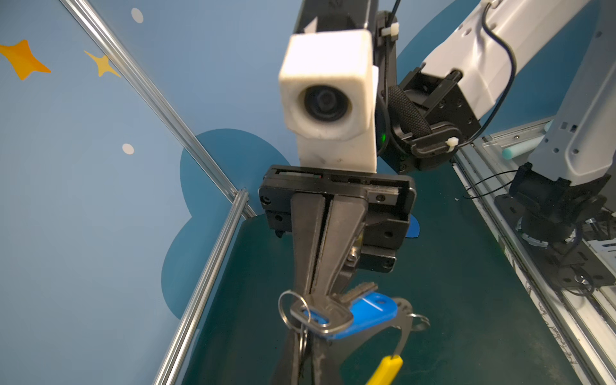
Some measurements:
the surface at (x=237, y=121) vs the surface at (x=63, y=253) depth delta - 24 cm
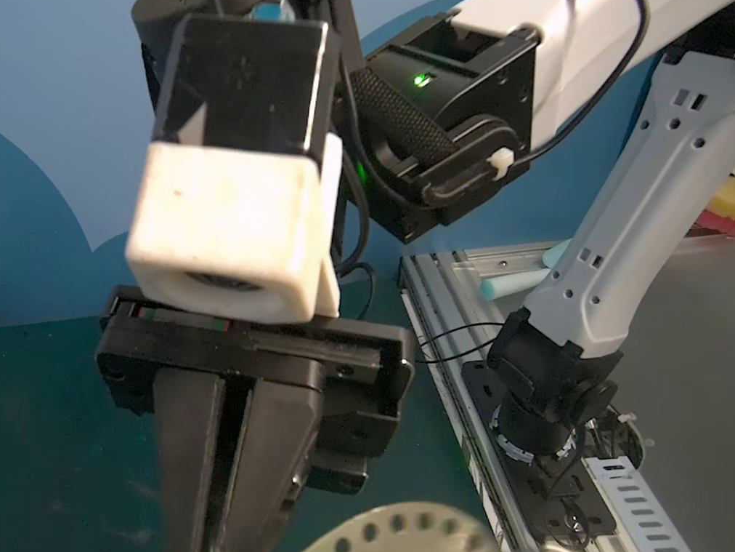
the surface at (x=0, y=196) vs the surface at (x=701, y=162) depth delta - 16 cm
